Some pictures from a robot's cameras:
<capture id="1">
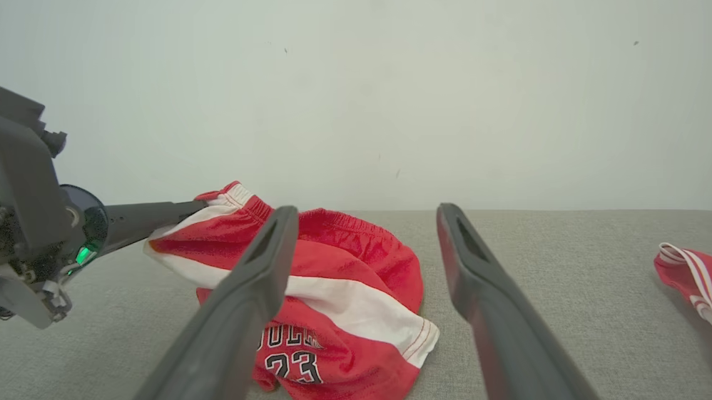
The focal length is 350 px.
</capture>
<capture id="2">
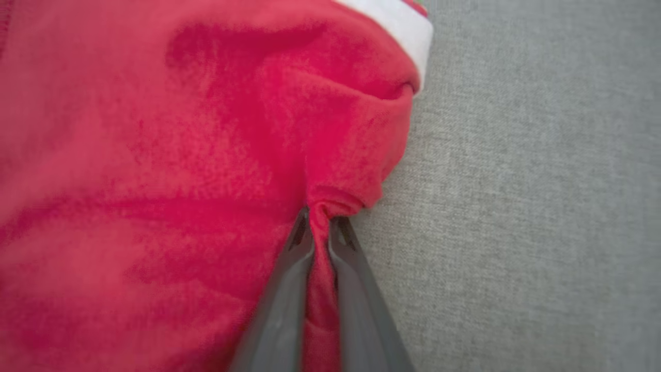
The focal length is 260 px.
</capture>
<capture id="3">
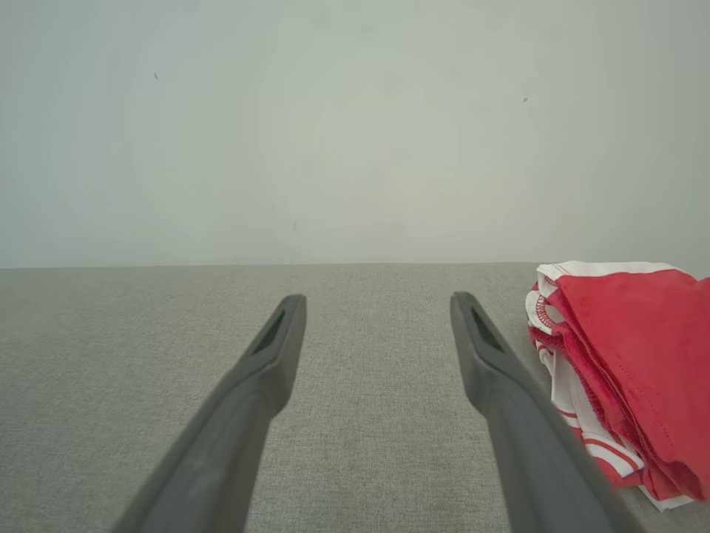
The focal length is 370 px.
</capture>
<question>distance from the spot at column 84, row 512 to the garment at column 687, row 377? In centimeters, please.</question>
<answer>36.5 centimetres</answer>
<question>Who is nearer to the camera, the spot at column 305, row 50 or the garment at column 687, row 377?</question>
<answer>the garment at column 687, row 377</answer>
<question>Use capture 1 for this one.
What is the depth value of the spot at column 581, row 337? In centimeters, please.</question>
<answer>25.8 centimetres</answer>
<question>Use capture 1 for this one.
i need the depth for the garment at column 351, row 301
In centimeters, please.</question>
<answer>26.8 centimetres</answer>
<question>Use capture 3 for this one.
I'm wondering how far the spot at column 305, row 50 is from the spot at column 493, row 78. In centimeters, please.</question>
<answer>28.8 centimetres</answer>
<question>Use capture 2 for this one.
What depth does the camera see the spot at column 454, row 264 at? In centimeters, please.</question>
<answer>8.7 centimetres</answer>
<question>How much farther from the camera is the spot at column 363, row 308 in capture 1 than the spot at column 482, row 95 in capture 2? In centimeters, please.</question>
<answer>16.1 centimetres</answer>
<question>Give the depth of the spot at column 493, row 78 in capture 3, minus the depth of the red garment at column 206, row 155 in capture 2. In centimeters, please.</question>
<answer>44.1 centimetres</answer>
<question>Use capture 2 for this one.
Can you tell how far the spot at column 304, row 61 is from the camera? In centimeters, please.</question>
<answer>9.6 centimetres</answer>
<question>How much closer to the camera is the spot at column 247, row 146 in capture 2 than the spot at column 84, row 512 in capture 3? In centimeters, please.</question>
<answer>11.8 centimetres</answer>
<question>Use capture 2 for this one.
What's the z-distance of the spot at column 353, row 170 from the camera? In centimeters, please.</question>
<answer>8.3 centimetres</answer>
